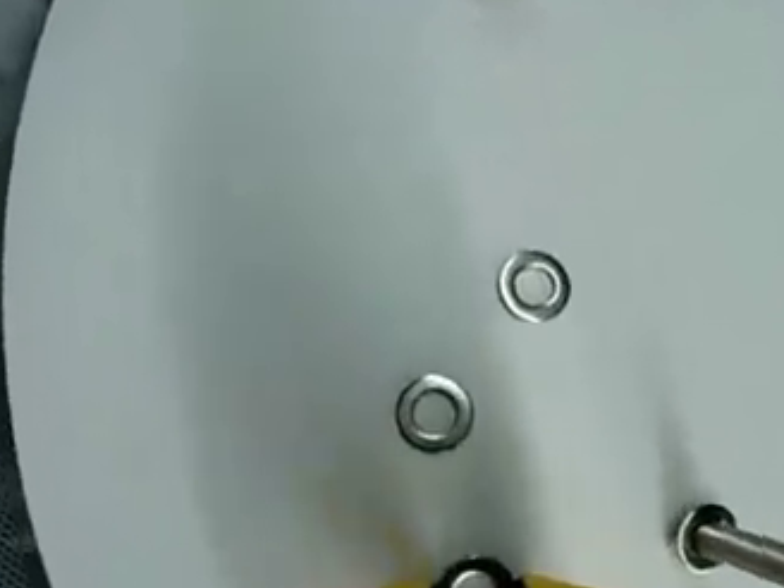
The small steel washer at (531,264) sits 0.133m from the camera.
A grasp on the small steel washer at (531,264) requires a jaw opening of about 0.019m.
